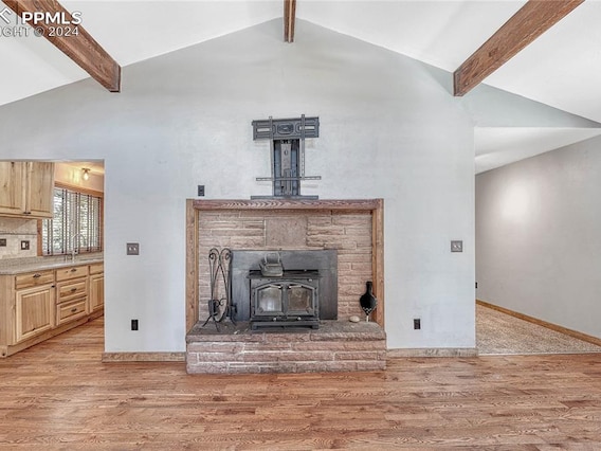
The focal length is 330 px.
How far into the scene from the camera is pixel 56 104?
127 inches

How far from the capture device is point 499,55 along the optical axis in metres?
2.78

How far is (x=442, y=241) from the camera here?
3.42m

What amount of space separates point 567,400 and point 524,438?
2.50ft

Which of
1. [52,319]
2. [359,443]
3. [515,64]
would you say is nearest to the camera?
[359,443]

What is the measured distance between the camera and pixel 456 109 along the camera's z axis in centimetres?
345

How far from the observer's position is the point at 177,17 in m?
2.99

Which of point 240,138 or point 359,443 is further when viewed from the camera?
point 240,138

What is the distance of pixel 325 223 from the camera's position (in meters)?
3.50

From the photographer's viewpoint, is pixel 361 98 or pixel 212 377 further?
pixel 361 98

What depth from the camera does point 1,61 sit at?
109 inches

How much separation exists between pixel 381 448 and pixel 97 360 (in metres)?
2.75

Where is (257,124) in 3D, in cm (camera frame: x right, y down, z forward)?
(-43, -101, 330)

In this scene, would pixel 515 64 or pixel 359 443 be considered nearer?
pixel 359 443

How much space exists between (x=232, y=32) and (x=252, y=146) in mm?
1195

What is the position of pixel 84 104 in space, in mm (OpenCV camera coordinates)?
(-2171, -1214, 3245)

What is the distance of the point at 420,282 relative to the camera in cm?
340

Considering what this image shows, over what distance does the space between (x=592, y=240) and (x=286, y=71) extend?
3927mm

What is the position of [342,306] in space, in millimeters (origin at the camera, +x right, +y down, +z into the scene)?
(433, 849, 3502)

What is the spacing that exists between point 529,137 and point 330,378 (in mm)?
3408

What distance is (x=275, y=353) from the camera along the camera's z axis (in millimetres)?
2978

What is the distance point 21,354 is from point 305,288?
298 centimetres

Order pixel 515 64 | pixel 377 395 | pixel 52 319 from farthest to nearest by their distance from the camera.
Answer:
1. pixel 52 319
2. pixel 515 64
3. pixel 377 395
